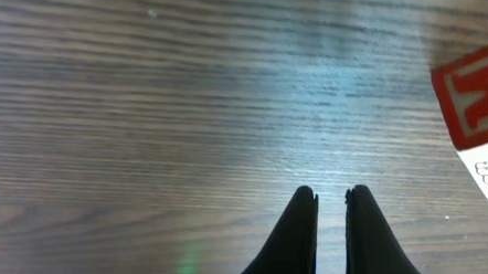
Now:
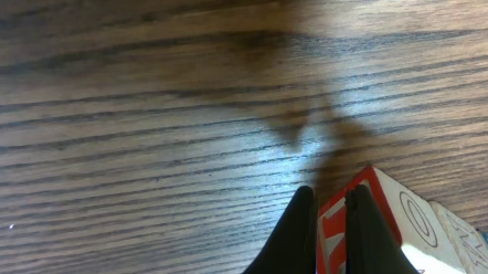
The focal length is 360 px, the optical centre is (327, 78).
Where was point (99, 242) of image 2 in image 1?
[229, 57]
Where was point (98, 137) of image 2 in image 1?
out of view
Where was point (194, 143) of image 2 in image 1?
out of view
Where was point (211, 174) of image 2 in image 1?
[375, 8]
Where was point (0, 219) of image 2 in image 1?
[143, 2]
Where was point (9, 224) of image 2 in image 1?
[149, 11]
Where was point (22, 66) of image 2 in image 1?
out of view
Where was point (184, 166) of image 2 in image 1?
out of view
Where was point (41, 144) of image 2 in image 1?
out of view
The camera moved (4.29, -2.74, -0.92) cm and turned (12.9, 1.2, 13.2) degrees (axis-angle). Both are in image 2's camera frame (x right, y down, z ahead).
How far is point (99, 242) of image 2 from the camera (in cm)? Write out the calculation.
Same point in image 1: (229, 57)
Lens distortion: small
With the camera's turn undone = (229, 57) rotated by (-12.9, -1.2, -13.2) degrees = (226, 163)
Shift in x = 226 - 99 = 127 px
Pixels from centre = 226 - 327 = -101 px
Depth = (focal length * move right - pixels from centre * move ahead) / shift = (360 * 4.29 - (-101) * (-0.92)) / 127 = (1544.4 - 92.92) / 127 = 1451.48 / 127 = 11.4 cm
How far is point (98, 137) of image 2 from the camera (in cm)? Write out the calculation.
Same point in image 1: out of view, so can't triangulate
Depth by eye ≈ 9.4 cm
